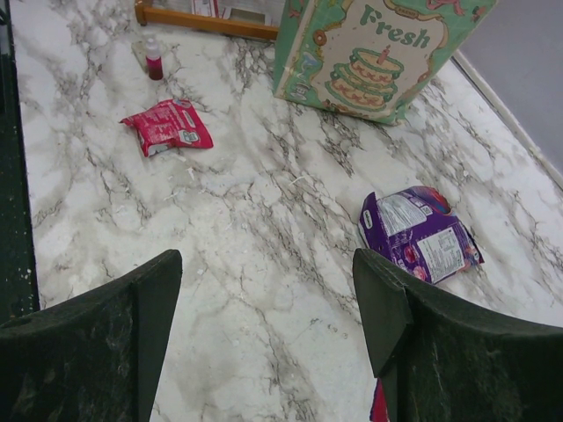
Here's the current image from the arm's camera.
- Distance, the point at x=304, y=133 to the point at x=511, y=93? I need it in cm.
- about 40.3 cm
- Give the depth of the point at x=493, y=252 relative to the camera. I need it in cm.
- about 45.1 cm
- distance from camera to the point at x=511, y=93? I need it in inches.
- about 23.9 in
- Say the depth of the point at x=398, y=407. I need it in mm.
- about 95 mm
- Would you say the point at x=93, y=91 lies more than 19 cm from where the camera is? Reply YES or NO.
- YES
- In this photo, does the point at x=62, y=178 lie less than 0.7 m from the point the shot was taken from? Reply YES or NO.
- YES
